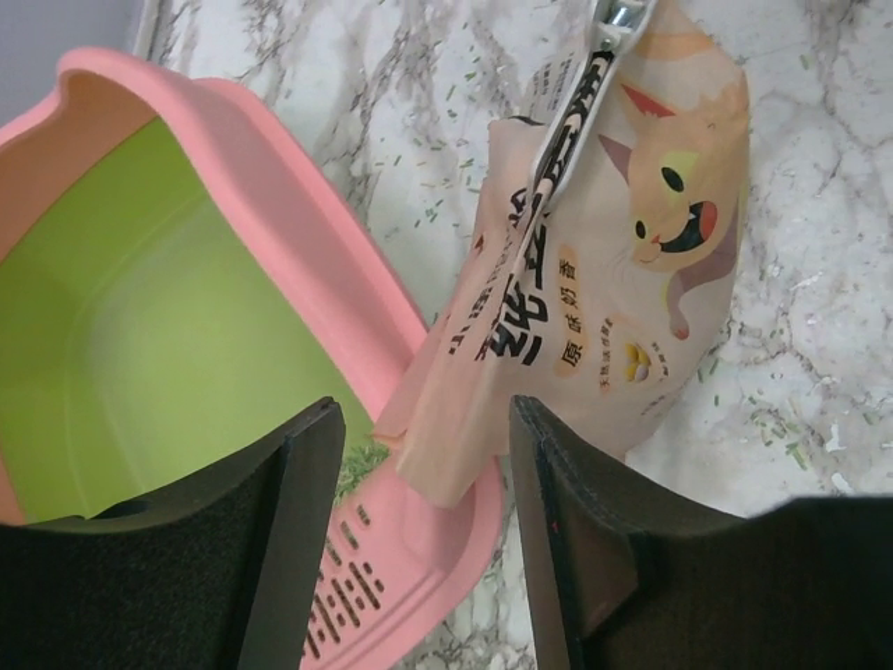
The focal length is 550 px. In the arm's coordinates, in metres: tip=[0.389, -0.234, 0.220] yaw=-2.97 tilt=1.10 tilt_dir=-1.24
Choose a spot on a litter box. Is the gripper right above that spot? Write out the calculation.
Litter box: pixel (193, 286)
Where the gripper would land: (455, 417)
Error right in the image ≈ -0.253 m
Error up in the image ≈ 0.115 m
Image right, in the arm's axes = (cos(yaw), sin(yaw)) = (cos(-2.97), sin(-2.97)) = (-0.985, -0.171)
Image up, in the arm's axes = (-sin(yaw), cos(yaw)) = (0.171, -0.985)
Move = error right × image right + error up × image up = -0.253 × (-0.985, -0.171) + 0.115 × (0.171, -0.985) = (0.269, -0.070) m
Goal = tip + move = (0.389, -0.234) + (0.269, -0.070) = (0.658, -0.304) m
Length of the move = √(0.269² + (-0.070)²) = 0.278 m
Lined up (within 0.02 m)? 0.278 ≥ 0.02, so no
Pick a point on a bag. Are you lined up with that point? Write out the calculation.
Bag: pixel (590, 300)
Where the gripper would land: (455, 417)
Error right in the image ≈ 0.044 m
Error up in the image ≈ 0.043 m
Image right, in the arm's axes = (cos(yaw), sin(yaw)) = (cos(-2.97), sin(-2.97)) = (-0.985, -0.171)
Image up, in the arm's axes = (-sin(yaw), cos(yaw)) = (0.171, -0.985)
Move = error right × image right + error up × image up = 0.044 × (-0.985, -0.171) + 0.043 × (0.171, -0.985) = (-0.036, -0.050) m
Goal = tip + move = (0.389, -0.234) + (-0.036, -0.050) = (0.353, -0.284) m
Length of the move = √((-0.036)² + (-0.050)²) = 0.062 m
Lined up (within 0.02 m)? 0.062 ≥ 0.02, so no
